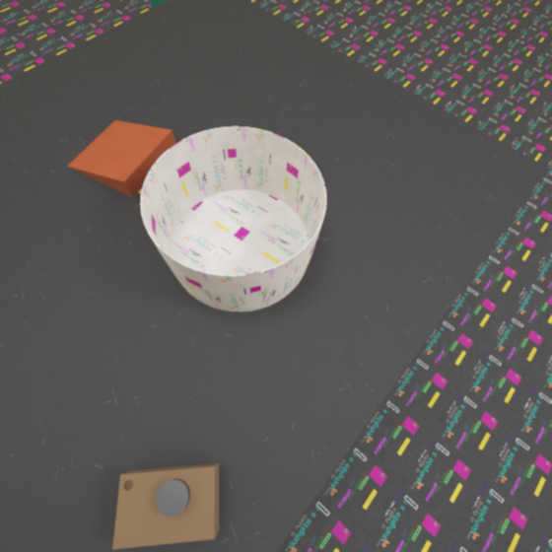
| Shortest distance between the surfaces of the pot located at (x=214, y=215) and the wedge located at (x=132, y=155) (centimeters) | 10.2 |
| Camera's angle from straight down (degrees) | 25 |
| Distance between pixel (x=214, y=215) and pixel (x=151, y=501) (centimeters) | 41.1 |
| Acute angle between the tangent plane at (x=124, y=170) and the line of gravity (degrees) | 75 |
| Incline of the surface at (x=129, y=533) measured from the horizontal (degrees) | 0 |
